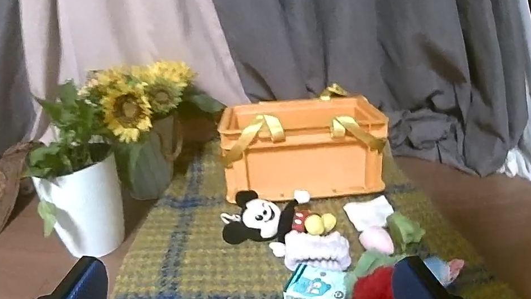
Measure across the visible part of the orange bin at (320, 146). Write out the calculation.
Physical size ~ 27.9 cm
Opposite edges: (222, 155), (385, 143)
Size in the image = sqrt((385 - 222)**2 + (155 - 143)**2) = 163 px
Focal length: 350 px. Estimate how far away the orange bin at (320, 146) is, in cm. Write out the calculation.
Distance from the camera = focal length * physical size / size in the image = 350 * 27.9 / 163 = 59.9 cm
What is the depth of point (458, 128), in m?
0.693
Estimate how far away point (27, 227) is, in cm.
59.4
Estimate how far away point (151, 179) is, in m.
0.656
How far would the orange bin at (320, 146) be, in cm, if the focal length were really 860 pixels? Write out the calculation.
Distance from the camera = focal length * physical size / size in the image = 860 * 27.9 / 163 = 147.2 cm
